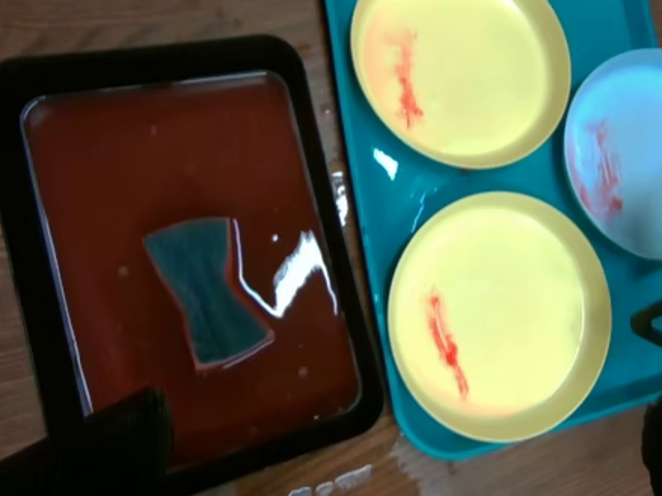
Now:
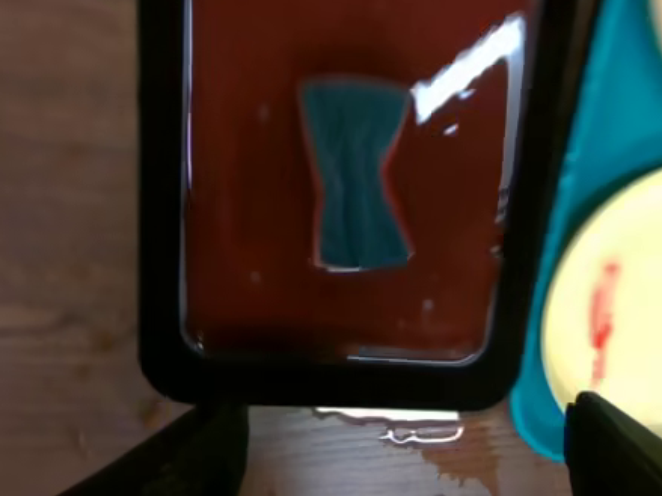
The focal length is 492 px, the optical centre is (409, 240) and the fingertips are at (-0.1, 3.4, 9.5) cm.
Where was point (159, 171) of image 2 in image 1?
[46, 342]
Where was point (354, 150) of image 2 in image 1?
[197, 271]
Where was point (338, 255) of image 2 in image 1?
[211, 352]
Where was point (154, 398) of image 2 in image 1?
out of view
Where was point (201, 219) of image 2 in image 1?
[93, 369]
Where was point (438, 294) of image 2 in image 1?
[308, 360]
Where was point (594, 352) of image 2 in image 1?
[451, 369]
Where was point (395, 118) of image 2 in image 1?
[222, 239]
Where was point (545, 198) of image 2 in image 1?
[356, 263]
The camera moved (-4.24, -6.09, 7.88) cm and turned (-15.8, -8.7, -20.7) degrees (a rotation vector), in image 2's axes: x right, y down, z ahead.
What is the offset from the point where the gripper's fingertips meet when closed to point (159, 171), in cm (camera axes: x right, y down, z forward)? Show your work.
In image 1: (46, 342)
Lens distortion: small
With the camera's turn undone = (46, 342) rotated by (15.8, 8.7, 20.7) degrees = (157, 93)
Shift in y = 93 - 171 = -78 px
Pixels from centre = 93 - 240 = -147 px
Depth = (focal length * move down - pixels from centre * move ahead) / shift = (492 * (-6.09) - (-147) * 7.88) / (-78) = (-2996.28 - (-1158.36)) / (-78) = -1837.92 / (-78) = 23.6 cm
Right of the camera = (x - centre x) * depth / focal length = (159 - 409) * 23.6 / 492 = -12.0 cm
Down from the camera = (y - centre y) * depth / focal length = (171 - 240) * 23.6 / 492 = -3.3 cm
Offset = (right, down, depth) - fingertips = (-12.0, -3.3, 23.6) - (-0.1, 3.4, 9.5) = (-11.9, -6.7, 14.1) cm
Between the fingers? no
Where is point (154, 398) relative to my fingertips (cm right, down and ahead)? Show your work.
In image 1: out of view, so can't triangulate
Depth by eye ~ 27.2 cm
Right of the camera = (x - centre x) * depth / focal length = (154 - 409) * 27.2 / 492 = -14.1 cm
Down from the camera = (y - centre y) * depth / focal length = (398 - 240) * 27.2 / 492 = 8.7 cm
Offset = (right, down, depth) - fingertips = (-14.1, 8.7, 27.2) - (-0.1, 3.4, 9.5) = (-14.0, 5.3, 17.7) cm
Between the fingers? no
